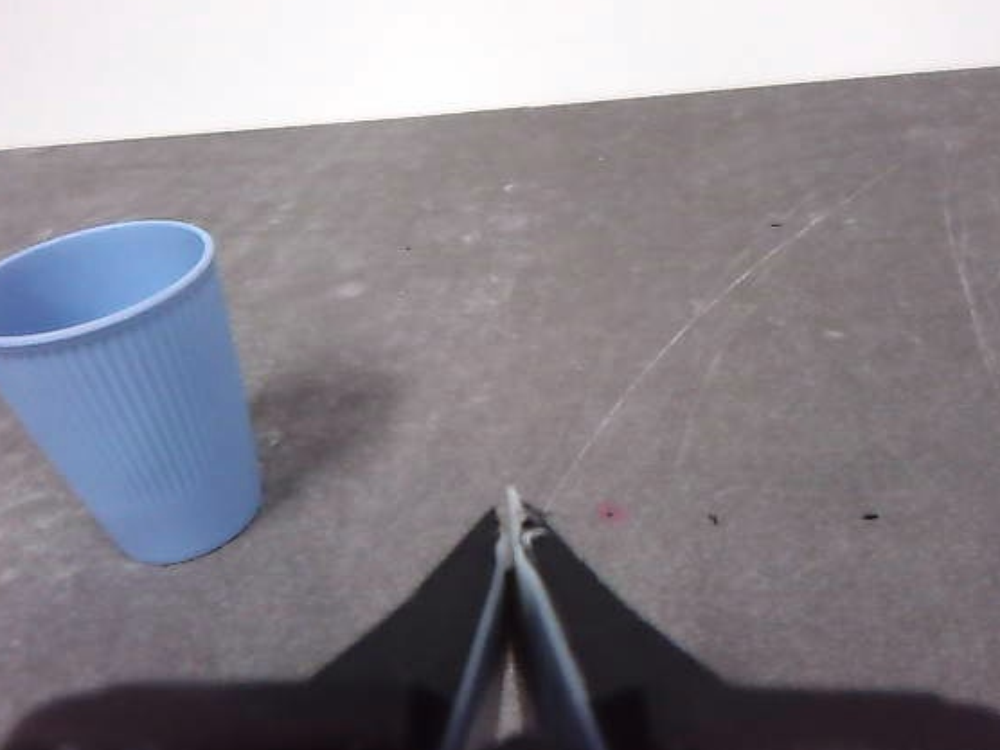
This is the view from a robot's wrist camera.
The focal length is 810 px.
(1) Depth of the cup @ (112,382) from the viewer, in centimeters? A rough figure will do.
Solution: 25 cm
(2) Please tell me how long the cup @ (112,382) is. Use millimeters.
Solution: 122 mm
